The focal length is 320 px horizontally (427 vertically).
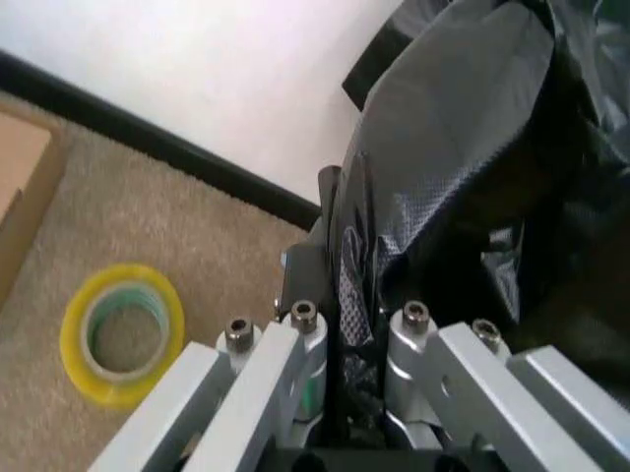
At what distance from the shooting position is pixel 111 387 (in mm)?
346

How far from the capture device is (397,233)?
0.330ft

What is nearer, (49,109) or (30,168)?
(30,168)

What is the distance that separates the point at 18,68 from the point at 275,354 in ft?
1.774

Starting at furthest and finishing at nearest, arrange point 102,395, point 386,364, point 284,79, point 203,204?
point 203,204 > point 284,79 > point 102,395 > point 386,364

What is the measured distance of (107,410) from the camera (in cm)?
36.4

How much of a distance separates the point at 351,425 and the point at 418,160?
0.226 ft

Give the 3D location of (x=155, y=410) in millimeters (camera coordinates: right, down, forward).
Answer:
(-33, 27, 66)

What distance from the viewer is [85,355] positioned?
0.340m

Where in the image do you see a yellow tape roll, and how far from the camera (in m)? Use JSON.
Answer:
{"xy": [120, 333], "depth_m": 0.396}

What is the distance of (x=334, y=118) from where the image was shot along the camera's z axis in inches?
17.28

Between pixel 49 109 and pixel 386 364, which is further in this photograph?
pixel 49 109

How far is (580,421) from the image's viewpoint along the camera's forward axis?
0.065 metres

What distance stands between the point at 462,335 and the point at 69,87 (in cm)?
54.0

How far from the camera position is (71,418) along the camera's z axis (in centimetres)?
34.5

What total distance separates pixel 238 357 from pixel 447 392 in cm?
5.4

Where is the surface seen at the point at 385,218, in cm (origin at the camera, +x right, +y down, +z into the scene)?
(2.3, -0.5, 10.3)

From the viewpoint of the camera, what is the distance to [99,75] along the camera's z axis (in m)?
0.418
